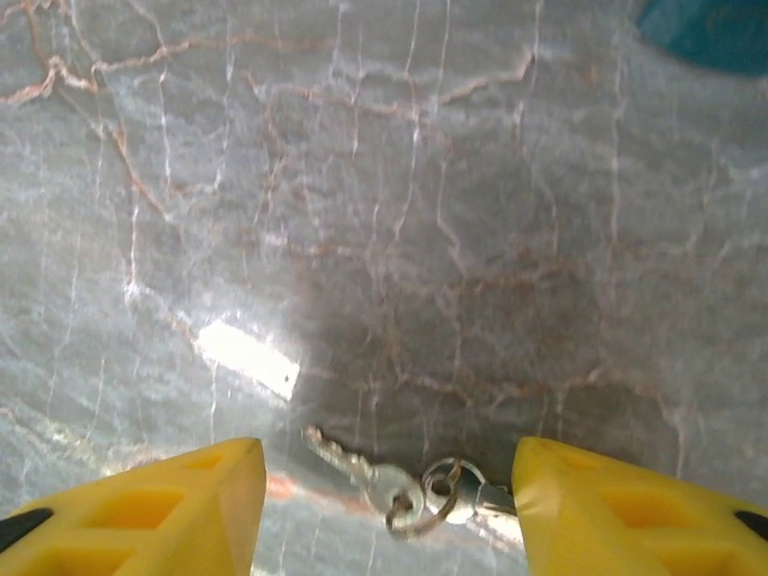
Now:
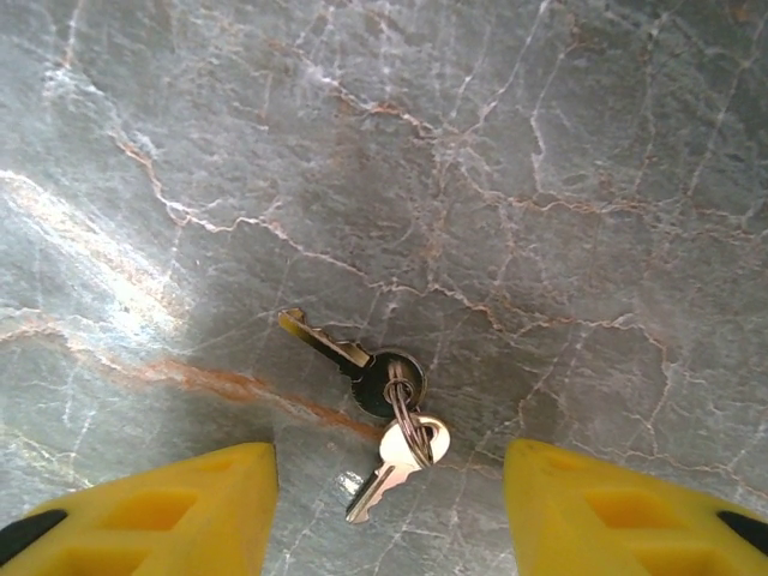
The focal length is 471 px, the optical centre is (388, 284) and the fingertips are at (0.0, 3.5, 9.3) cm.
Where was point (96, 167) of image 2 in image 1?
[159, 340]
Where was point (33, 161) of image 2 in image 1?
[126, 343]
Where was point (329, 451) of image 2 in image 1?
[360, 535]
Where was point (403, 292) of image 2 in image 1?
[380, 386]
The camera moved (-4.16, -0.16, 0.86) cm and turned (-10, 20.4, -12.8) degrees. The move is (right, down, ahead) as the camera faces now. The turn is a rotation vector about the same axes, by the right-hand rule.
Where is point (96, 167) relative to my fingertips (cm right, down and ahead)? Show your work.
Same point in image 1: (159, 340)
Lens distortion: small
Corrected for the turn = (159, 340) rotated by (10, -20.4, 12.8) degrees = (-105, 171)
Shift in x = -105 - 96 = -201 px
Pixels from centre = -105 - 388 = -493 px
Depth = (focal length * move right - pixels from centre * move ahead) / shift = (471 * (-4.16) - (-493) * 0.86) / (-201) = (-1959.36 - (-423.98)) / (-201) = -1535.38 / (-201) = 7.6 cm
Right of the camera = (x - centre x) * depth / focal length = (96 - 388) * 7.6 / 471 = -4.7 cm
Down from the camera = (y - centre y) * depth / focal length = (167 - 284) * 7.6 / 471 = -1.9 cm
From the fingertips = (right, down, depth) - fingertips = (-4.7, -1.9, 7.6) - (0.0, 3.5, 9.3) = (-4.7, -5.4, -1.7) cm
Between the fingers? no
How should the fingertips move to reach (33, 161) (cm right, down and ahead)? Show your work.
Same point in image 1: (126, 343)
Lens distortion: small
Corrected for the turn = (126, 343) rotated by (10, -20.4, 12.8) degrees = (-164, 162)
Shift in x = -164 - 33 = -197 px
Pixels from centre = -164 - 388 = -552 px
Depth = (focal length * move right - pixels from centre * move ahead) / shift = (471 * (-4.16) - (-552) * 0.86) / (-197) = (-1959.36 - (-474.72)) / (-197) = -1484.64 / (-197) = 7.5 cm
Right of the camera = (x - centre x) * depth / focal length = (33 - 388) * 7.5 / 471 = -5.7 cm
Down from the camera = (y - centre y) * depth / focal length = (161 - 284) * 7.5 / 471 = -2.0 cm
From the fingertips = (right, down, depth) - fingertips = (-5.7, -2.0, 7.5) - (0.0, 3.5, 9.3) = (-5.7, -5.5, -1.8) cm
Between the fingers? no
